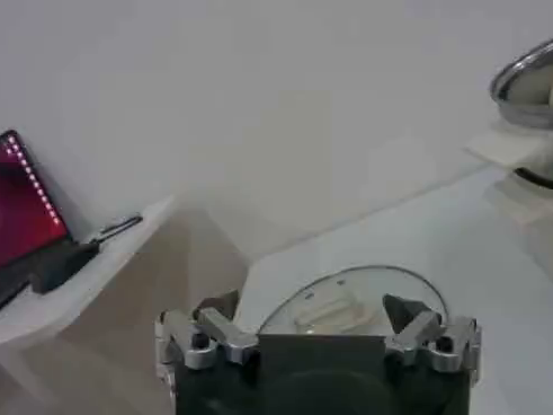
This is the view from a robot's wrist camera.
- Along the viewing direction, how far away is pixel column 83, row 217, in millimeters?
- 851mm or so.
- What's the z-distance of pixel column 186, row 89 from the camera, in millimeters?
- Roughly 706mm.
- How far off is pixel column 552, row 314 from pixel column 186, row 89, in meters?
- It's about 0.655m.
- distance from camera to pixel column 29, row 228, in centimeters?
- That's 82.3cm.
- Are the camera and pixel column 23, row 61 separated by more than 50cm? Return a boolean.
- True
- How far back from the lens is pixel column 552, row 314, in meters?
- Somewhere near 0.364m.
